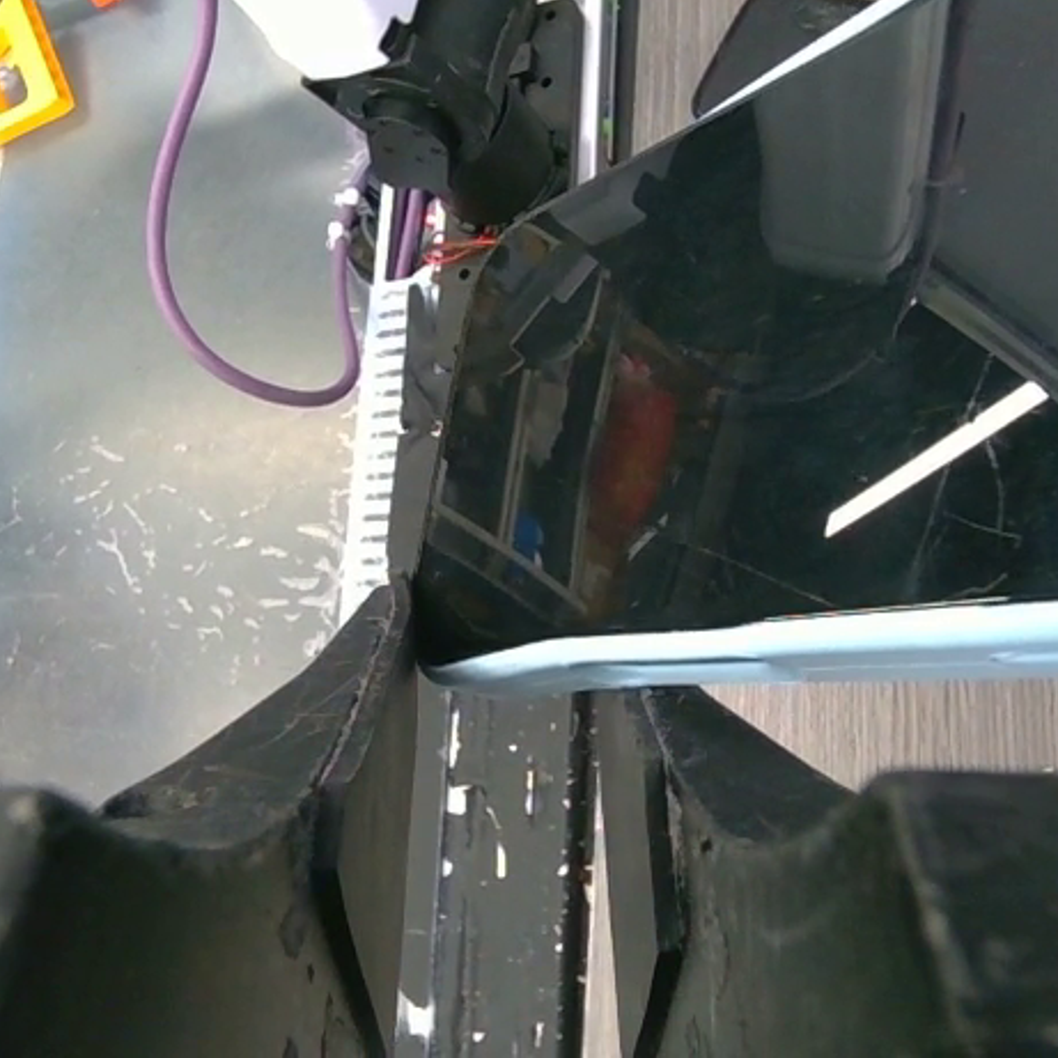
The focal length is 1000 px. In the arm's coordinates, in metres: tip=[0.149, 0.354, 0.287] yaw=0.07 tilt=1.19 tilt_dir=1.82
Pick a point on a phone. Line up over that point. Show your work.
Phone: pixel (841, 393)
Where the gripper would land: (799, 723)
Error right in the picture ≈ 0.054 m
Error up in the picture ≈ 0.012 m
Picture right, in the arm's axes = (cos(yaw), sin(yaw)) = (cos(0.07), sin(0.07)) = (0.998, 0.070)
Picture up, in the arm's axes = (-sin(yaw), cos(yaw)) = (-0.070, 0.998)
Move = error right × picture right + error up × picture up = 0.054 × (0.998, 0.070) + 0.012 × (-0.070, 0.998) = (0.053, 0.016) m
New position = tip + move = (0.149, 0.354) + (0.053, 0.016) = (0.202, 0.370) m
Distance to move = √(0.053² + 0.016²) = 0.055 m
Lined up before moving (within 0.02 m)? 0.055 ≥ 0.02, so no
